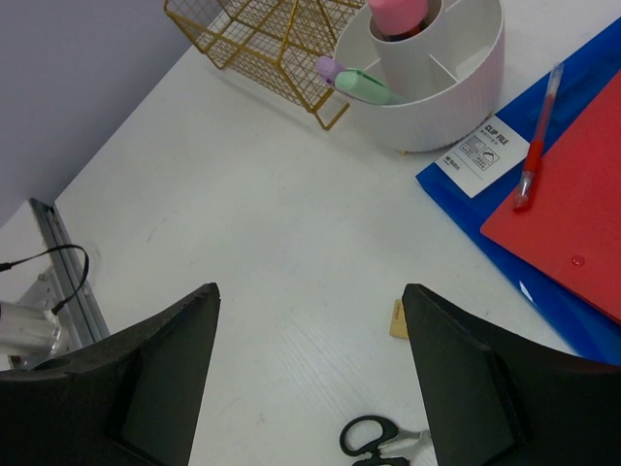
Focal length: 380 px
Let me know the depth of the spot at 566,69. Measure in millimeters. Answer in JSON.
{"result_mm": 349}
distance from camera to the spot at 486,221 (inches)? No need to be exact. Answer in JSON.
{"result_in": 13}
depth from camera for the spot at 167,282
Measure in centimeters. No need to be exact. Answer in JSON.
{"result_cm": 48}
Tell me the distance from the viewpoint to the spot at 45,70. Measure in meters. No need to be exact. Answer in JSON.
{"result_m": 0.60}
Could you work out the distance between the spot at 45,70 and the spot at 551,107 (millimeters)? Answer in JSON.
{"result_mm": 705}
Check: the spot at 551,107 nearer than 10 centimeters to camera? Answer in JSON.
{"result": false}
